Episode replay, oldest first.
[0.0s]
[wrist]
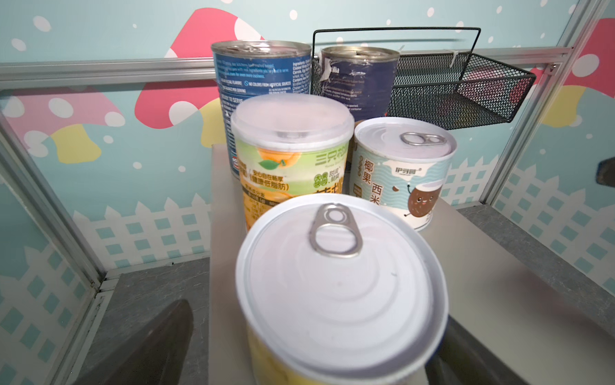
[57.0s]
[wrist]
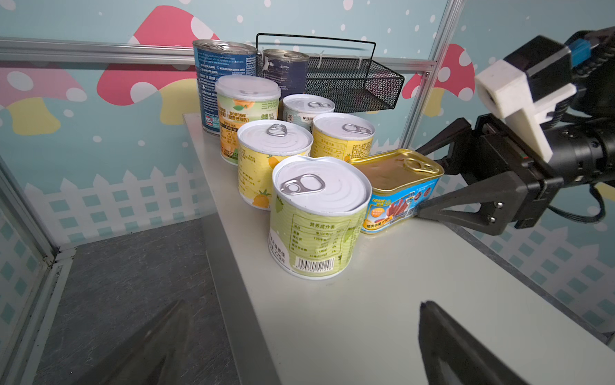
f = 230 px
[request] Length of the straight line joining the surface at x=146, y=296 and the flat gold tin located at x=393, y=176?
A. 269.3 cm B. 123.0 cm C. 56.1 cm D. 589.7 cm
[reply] C
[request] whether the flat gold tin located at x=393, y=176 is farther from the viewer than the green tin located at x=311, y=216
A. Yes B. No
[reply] A
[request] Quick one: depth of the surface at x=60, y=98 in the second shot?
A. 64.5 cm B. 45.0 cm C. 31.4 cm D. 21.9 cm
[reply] B
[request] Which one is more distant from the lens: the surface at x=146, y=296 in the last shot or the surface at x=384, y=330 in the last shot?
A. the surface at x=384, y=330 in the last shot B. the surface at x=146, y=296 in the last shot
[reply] B
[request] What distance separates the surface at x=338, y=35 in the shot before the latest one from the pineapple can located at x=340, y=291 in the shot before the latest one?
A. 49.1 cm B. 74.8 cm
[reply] A
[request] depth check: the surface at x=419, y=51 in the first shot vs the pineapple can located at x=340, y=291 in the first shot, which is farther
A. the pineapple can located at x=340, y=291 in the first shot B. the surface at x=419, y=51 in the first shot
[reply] B
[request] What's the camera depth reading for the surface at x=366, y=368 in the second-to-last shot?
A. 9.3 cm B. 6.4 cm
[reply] B
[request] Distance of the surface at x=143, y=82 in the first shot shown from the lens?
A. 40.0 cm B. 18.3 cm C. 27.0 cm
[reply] A
